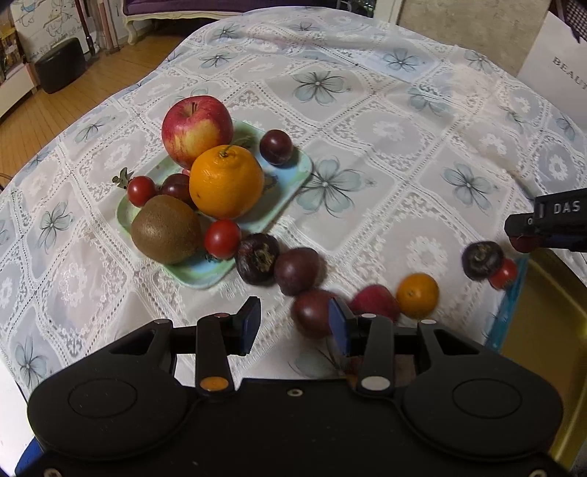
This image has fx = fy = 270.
The kiwi located at (165,229) and the green tray located at (294,176) sit about 15 cm from each other.
The range from the camera to the tomato located at (505,273) is 21 cm.
The scene depth at the kiwi located at (165,229) is 20 cm.
From the viewpoint, the green tray located at (294,176) is farther than the dark plum located at (312,312) by approximately 9 cm.
The apple located at (196,128) is at a depth of 23 cm.
Along the camera's viewing axis, the dark fruit located at (257,259) is 22 cm out.
In the real scene, point (279,106) and the dark fruit located at (257,259) are separated by 23 cm, point to point.
The Euclidean distance from the dark plum located at (312,312) to the red fruit located at (376,303) measures 5 cm.
